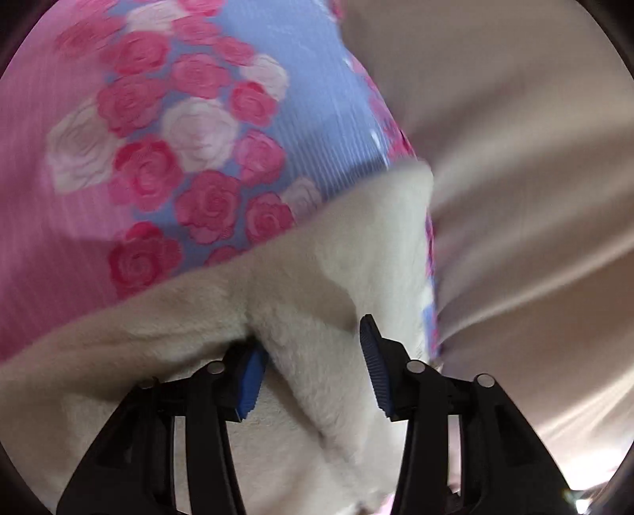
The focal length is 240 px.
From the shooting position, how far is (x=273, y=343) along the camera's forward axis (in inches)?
3.91

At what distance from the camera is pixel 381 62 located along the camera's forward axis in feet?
0.821

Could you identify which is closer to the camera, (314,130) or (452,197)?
(314,130)

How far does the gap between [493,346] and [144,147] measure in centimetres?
50.4

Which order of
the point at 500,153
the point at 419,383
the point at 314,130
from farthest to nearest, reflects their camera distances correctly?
1. the point at 500,153
2. the point at 314,130
3. the point at 419,383

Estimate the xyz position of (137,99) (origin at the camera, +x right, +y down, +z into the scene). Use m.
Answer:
(-0.072, -0.064, 0.062)

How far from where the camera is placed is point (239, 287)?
0.094 metres

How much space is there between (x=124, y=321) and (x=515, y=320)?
46.0 cm

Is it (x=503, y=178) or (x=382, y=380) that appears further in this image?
(x=503, y=178)

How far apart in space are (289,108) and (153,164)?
0.280 ft

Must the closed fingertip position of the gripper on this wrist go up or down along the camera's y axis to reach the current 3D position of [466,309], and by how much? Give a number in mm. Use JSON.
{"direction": "down", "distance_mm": 56}

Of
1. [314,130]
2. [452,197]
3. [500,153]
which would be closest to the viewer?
[314,130]

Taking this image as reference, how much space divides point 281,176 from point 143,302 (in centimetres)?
8.9

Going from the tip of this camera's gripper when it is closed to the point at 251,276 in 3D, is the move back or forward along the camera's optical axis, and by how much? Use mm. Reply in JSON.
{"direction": "back", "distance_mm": 32}

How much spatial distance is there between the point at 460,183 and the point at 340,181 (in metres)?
0.249

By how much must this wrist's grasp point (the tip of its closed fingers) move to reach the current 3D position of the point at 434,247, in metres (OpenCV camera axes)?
(0.207, -0.055, 0.259)

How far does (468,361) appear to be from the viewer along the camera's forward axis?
0.383 meters

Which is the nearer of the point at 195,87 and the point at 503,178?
the point at 195,87

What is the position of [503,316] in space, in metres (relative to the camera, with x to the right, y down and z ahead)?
(0.315, 0.096, 0.312)

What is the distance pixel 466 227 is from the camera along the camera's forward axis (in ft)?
1.074

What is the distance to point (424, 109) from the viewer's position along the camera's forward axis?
265mm

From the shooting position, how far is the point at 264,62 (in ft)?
0.349

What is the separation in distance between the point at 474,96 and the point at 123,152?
34.9cm

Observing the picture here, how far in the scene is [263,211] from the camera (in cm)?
11.3

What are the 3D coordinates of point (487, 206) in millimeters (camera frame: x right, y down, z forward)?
(250, -76, 286)

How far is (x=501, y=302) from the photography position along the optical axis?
12.01 inches

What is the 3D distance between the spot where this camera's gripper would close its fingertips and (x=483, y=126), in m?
0.313
